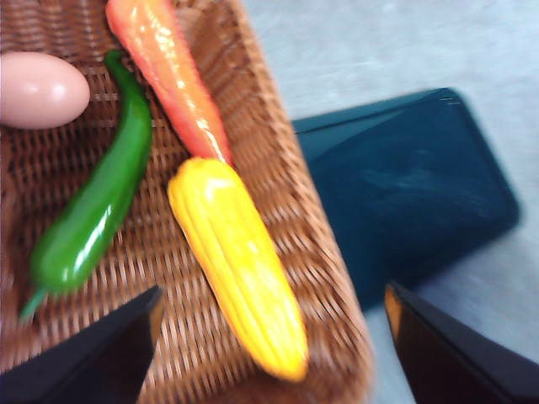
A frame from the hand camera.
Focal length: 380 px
Which way should the gripper drift, left or right, to steer clear of the green pepper at pixel (66, 254)? Answer: right
Suppose the frame gets spun around a half turn. Would the green pepper at pixel (66, 254) then be to the left or right of the corn at pixel (214, 209)? Answer: right
If the egg at pixel (44, 90) were shoved to the left across the picture, would it head toward the edge or the middle? Answer: the edge
Project the centers of the corn at pixel (214, 209) and the egg at pixel (44, 90) onto the image's horizontal axis. Which end of the resulting interval, right or left, comes from the egg at pixel (44, 90)? Answer: left
